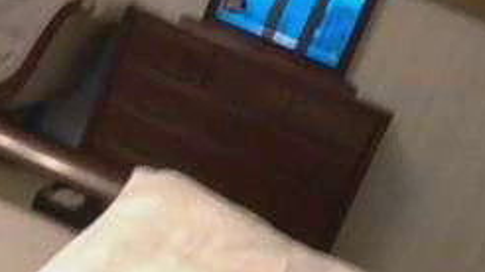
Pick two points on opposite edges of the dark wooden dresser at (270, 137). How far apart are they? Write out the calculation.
True size ≈ 111.8 cm
Endpoints: (108, 71), (361, 175)
Apparent size = sqrt((361 - 108)^2 + (175 - 71)^2) = 274 px
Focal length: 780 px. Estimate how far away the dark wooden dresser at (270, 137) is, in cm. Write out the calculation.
Distance from the camera = focal length * true size / apparent size = 780 * 111.8 / 274 = 318.3 cm
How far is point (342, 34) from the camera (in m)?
3.52
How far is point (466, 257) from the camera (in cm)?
363.4
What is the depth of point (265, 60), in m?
3.11
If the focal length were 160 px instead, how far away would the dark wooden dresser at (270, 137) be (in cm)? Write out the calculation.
Distance from the camera = focal length * true size / apparent size = 160 * 111.8 / 274 = 65.3 cm
